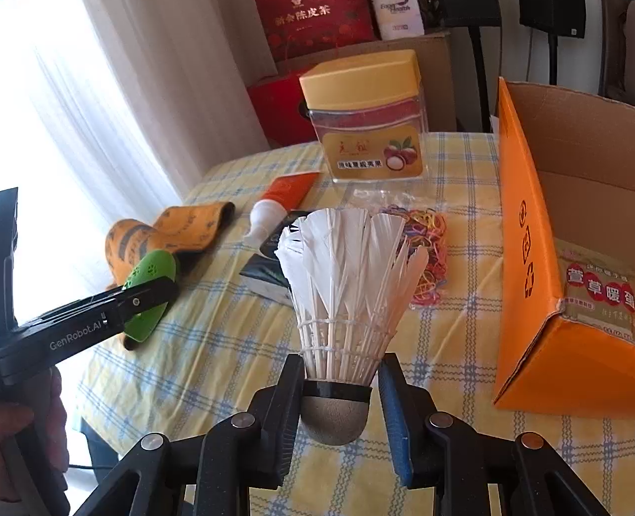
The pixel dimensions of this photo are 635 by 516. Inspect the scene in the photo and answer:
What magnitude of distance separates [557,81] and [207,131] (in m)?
1.00

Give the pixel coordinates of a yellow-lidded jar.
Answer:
[368, 118]

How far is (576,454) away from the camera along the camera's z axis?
3.52 inches

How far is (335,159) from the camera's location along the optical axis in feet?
0.83

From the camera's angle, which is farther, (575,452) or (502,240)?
(502,240)

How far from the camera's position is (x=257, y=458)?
66 mm

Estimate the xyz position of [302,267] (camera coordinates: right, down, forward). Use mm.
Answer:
(-6, 4, 113)

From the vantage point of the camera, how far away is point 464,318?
0.17 meters

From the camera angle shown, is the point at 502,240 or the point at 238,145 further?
the point at 238,145

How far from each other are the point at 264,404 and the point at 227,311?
0.16 m

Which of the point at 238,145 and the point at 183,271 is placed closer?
the point at 183,271

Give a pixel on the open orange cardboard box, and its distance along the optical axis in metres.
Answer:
(527, 272), 0.098 metres

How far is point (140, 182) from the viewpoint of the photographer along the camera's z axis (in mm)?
409

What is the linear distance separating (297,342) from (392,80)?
7.52 inches

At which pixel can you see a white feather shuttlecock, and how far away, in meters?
[348,292], 0.108 meters

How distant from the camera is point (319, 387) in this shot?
10.2cm

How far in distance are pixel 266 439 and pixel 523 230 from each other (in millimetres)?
127

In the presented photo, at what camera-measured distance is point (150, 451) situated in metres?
0.06

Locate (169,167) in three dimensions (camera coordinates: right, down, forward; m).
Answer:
(-0.220, -0.137, 0.406)

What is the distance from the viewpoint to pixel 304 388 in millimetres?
104
